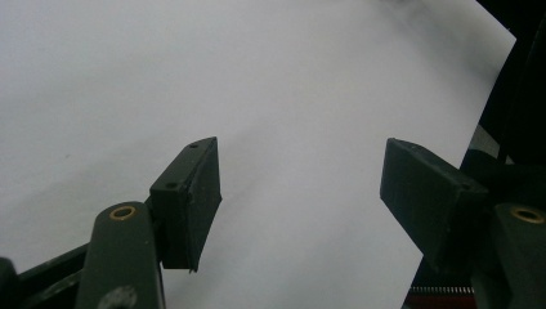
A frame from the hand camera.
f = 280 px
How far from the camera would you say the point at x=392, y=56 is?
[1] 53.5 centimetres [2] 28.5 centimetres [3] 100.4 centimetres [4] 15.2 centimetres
[2] 28.5 centimetres
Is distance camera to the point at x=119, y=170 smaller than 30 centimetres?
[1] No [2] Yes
[2] Yes
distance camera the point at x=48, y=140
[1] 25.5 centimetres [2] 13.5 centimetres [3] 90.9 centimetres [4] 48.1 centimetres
[2] 13.5 centimetres
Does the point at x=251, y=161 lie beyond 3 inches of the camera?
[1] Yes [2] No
[1] Yes
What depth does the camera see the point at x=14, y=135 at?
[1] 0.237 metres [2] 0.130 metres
[2] 0.130 metres
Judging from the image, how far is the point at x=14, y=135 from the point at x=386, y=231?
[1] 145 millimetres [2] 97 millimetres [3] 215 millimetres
[3] 215 millimetres
